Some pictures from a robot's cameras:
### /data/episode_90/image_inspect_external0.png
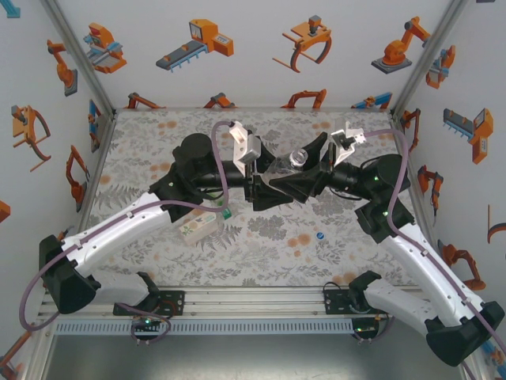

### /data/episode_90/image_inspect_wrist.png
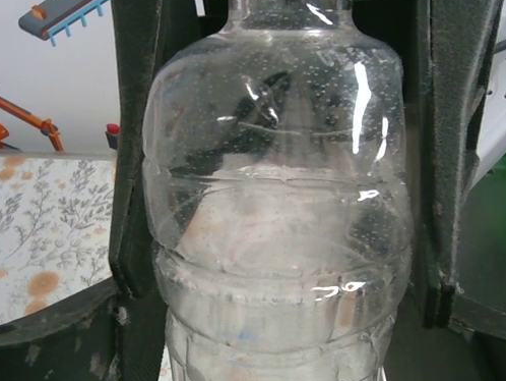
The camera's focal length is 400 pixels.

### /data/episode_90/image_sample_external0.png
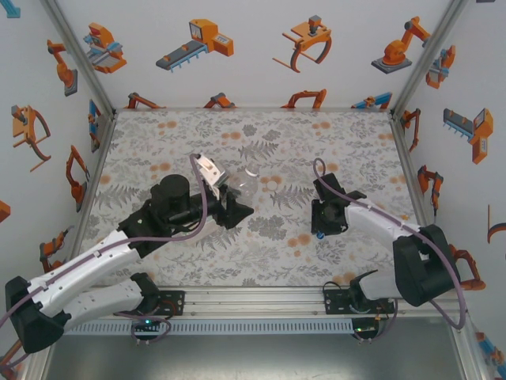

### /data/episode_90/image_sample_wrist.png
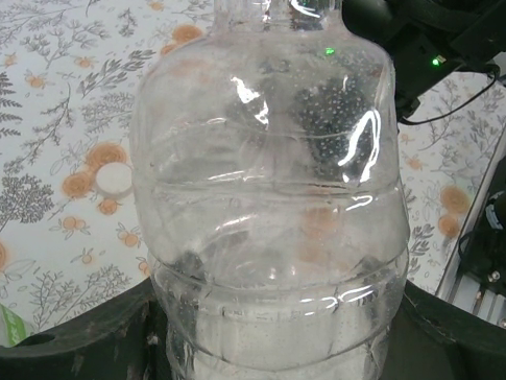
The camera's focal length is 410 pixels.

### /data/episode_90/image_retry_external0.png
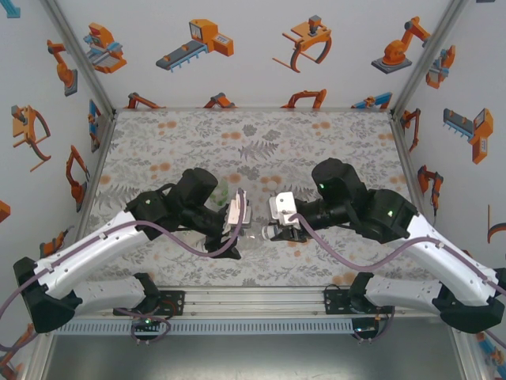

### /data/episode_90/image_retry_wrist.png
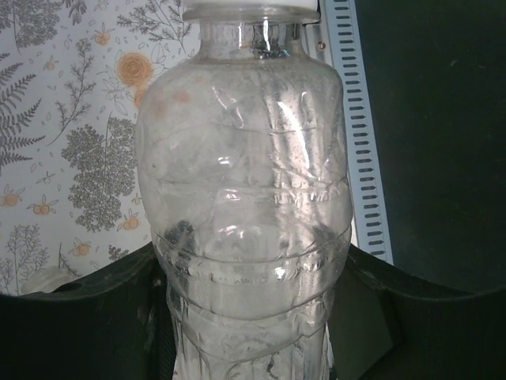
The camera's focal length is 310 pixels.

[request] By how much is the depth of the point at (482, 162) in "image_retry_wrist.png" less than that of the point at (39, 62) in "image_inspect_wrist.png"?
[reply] 286 millimetres
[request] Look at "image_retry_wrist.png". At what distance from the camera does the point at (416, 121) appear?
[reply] 390 millimetres
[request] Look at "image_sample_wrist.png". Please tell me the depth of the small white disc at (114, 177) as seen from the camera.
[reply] 426 millimetres
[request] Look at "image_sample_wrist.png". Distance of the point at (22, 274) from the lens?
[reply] 373 millimetres
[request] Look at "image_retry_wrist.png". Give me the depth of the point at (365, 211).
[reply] 372 millimetres
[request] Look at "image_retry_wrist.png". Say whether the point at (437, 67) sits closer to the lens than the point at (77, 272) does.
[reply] No
